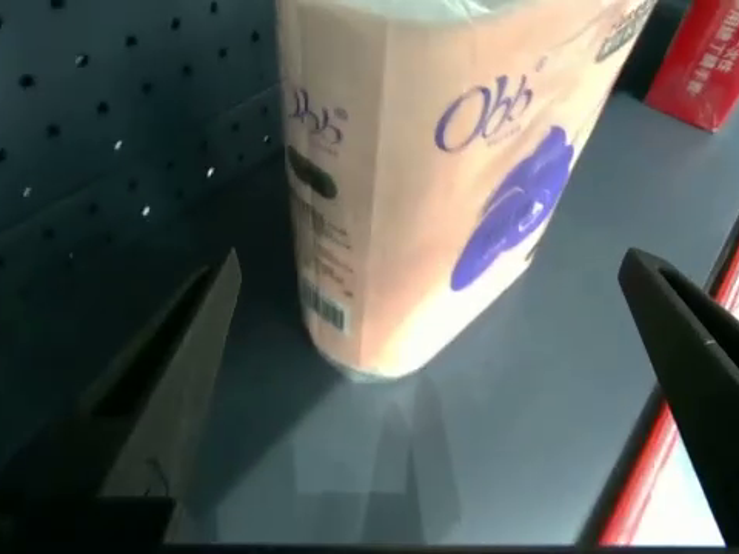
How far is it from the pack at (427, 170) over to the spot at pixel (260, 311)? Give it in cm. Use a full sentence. The real-world distance between the pack at (427, 170) and the spot at pixel (260, 311) is approximately 16.8 cm.
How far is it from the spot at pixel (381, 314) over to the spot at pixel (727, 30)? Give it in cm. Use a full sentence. The real-world distance between the spot at pixel (381, 314) and the spot at pixel (727, 30) is approximately 36.3 cm.
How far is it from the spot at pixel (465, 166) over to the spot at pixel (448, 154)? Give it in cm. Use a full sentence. The real-world distance between the spot at pixel (465, 166) and the spot at pixel (448, 154) is approximately 1.1 cm.
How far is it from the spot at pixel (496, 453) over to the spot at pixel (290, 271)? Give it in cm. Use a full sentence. The real-world distance between the spot at pixel (496, 453) and the spot at pixel (290, 271) is approximately 15.8 cm.
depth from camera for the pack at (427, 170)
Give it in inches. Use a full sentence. The pack at (427, 170) sits 6.0 in from the camera.
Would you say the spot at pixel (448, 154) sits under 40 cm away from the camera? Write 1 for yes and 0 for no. 1
